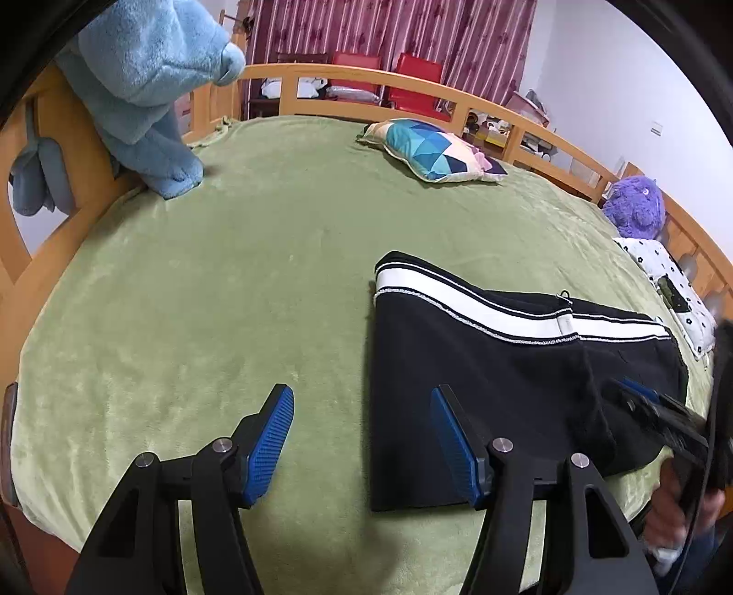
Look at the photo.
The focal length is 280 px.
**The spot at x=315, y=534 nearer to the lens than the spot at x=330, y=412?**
Yes

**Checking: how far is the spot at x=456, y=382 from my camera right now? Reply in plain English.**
Its depth is about 21.7 centimeters.

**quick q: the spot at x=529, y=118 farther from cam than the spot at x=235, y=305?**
Yes

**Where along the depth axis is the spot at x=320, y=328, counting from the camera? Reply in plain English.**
The camera is 27.0 centimeters from the spot at x=320, y=328.

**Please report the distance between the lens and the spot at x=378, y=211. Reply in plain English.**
The spot at x=378, y=211 sits about 45.2 centimeters away.

